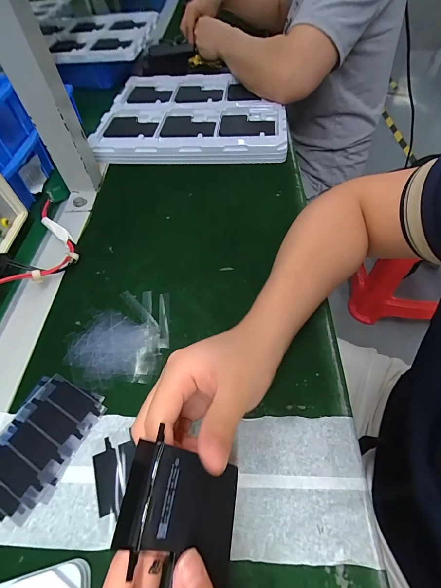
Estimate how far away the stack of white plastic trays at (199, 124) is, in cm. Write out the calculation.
Opposite edges: (87, 137), (286, 134)
Actual size: about 35.9 cm
Size in the image = sqrt((286 - 87)^2 + (137 - 134)^2) = 199 px
Focal length: about 300 px
Distance from the camera = focal length * actual size / size in the image = 300 * 35.9 / 199 = 54.1 cm
